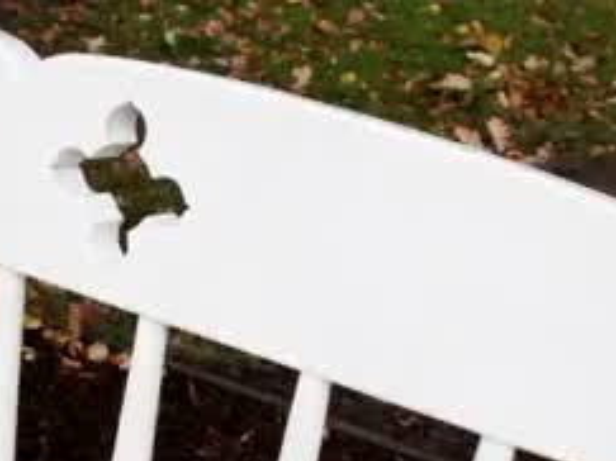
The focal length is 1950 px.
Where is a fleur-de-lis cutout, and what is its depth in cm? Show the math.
Location: (125, 176)
Edges: (102, 148), (155, 216)
Size in pixels = sqrt((155 - 102)**2 + (216 - 148)**2) = 86 px
Real size ~ 5.0 cm
Depth = focal length * real size / size in pixels = 1950 * 5.0 / 86 = 113.4 cm
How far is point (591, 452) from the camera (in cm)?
53.5
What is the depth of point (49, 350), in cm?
97.5
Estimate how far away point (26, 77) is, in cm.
56.3
